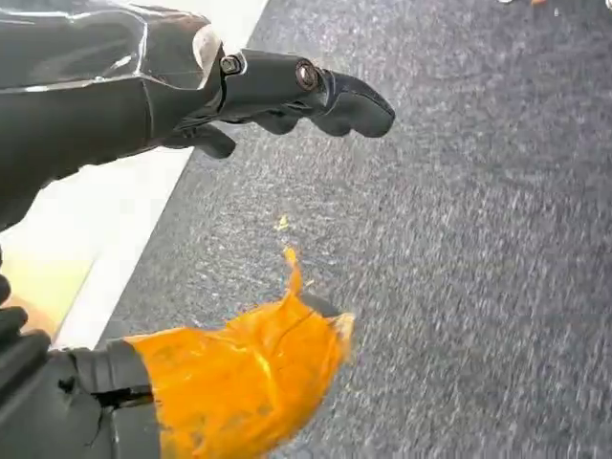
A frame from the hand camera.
**Question:** How much is the distance from the point at (220,190) to the point at (459,297)?
1. 295 mm 2. 1280 mm 3. 482 mm 4. 785 mm
**Answer:** 4

**Question:** What is the distance between the camera and the point at (183,317)?
1. 1991 mm 2. 1069 mm 3. 309 mm 4. 575 mm
**Answer:** 2

**Question:** Checking: how far is the point at (240,269) from my camera right now?
1. 1007 mm 2. 515 mm 3. 263 mm 4. 1971 mm
**Answer:** 1

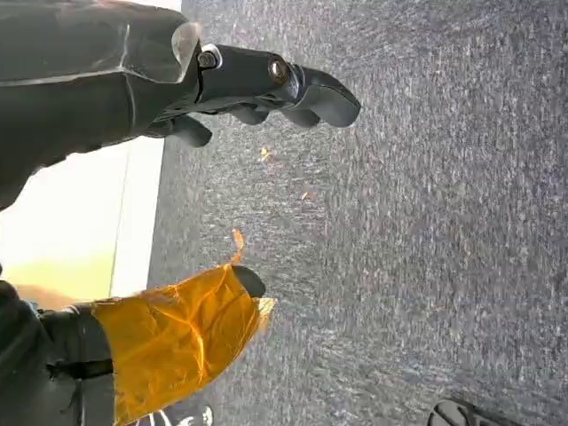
**Question:** How much is the distance from the point at (413,135) to the point at (562,390)?
1. 1198 mm 2. 242 mm 3. 703 mm 4. 413 mm
**Answer:** 4

**Question:** What is the distance between the camera and the point at (543,21)?
1. 543 mm 2. 279 mm 3. 143 mm 4. 1056 mm
**Answer:** 1

**Question:** Checking: how far is the point at (135,161) from my camera right now?
1. 1375 mm 2. 2606 mm 3. 4940 mm
**Answer:** 1

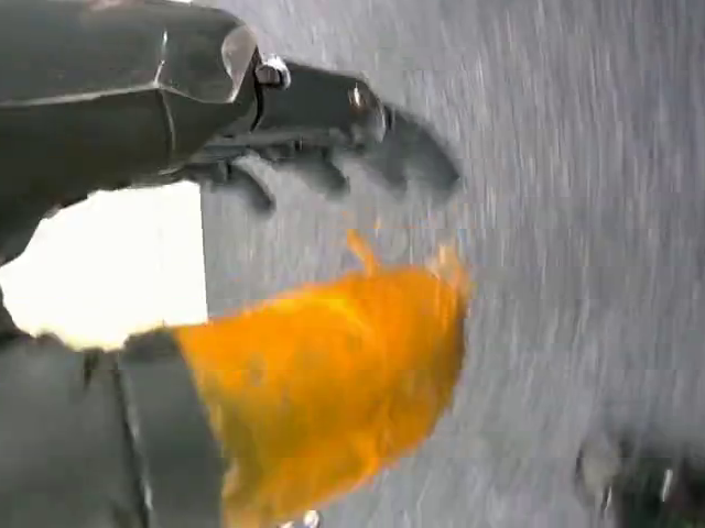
**Question:** How much is the distance from the point at (181,227) to the point at (662,395)?
1. 1272 mm 2. 2280 mm
**Answer:** 1

**Question:** What is the distance between the camera and the point at (662,395)?
1. 519 mm 2. 116 mm 3. 246 mm 4. 1096 mm
**Answer:** 1

**Question:** Checking: how far is the point at (587,193) from my camera right now?
1. 1036 mm 2. 324 mm 3. 181 mm 4. 579 mm
**Answer:** 4

